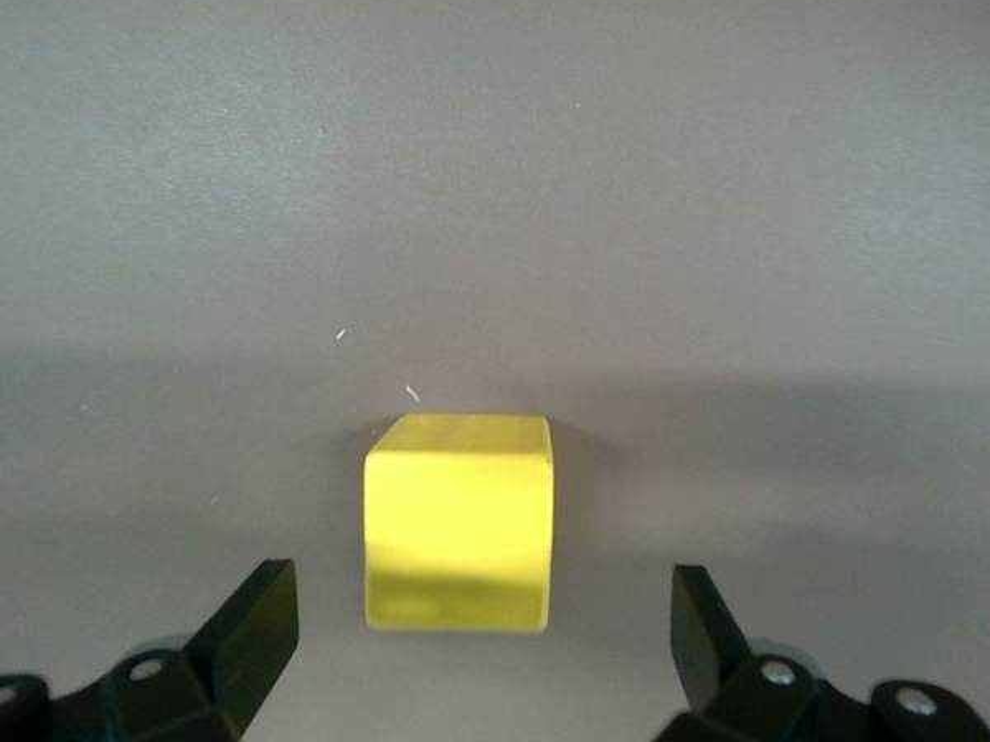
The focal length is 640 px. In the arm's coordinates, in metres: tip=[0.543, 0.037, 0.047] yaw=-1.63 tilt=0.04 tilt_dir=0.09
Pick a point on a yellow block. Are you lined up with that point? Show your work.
Yellow block: at (457, 520)
Spot straight below the gripper: (490, 577)
Error right in the picture ≈ -0.008 m
Error up in the picture ≈ 0.016 m
Picture right, in the arm's axes = (cos(yaw), sin(yaw)) = (cos(-1.63), sin(-1.63)) = (-0.059, -0.998)
Picture up, in the arm's axes = (-sin(yaw), cos(yaw)) = (0.998, -0.059)
Move = error right × picture right + error up × picture up = -0.008 × (-0.059, -0.998) + 0.016 × (0.998, -0.059) = (0.016, 0.007) m
New position = tip + move = (0.543, 0.037) + (0.016, 0.007) = (0.559, 0.044) m
Length of the move = √(0.016² + 0.007²) = 0.017 m
Lined up (within 0.02 m)? 0.017 < 0.02, so yes
